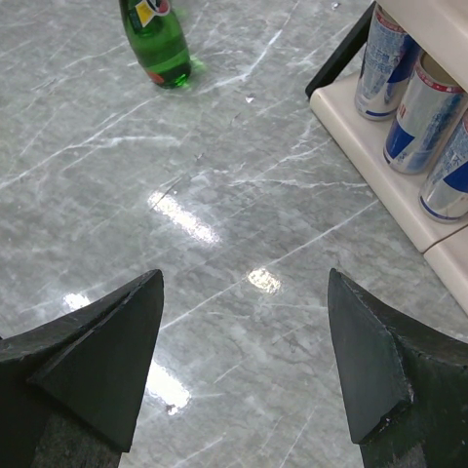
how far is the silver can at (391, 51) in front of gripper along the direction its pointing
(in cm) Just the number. 27.4
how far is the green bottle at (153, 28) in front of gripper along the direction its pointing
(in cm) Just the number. 38.3
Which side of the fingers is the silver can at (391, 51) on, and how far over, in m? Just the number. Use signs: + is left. -0.128
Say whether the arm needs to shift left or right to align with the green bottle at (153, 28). left
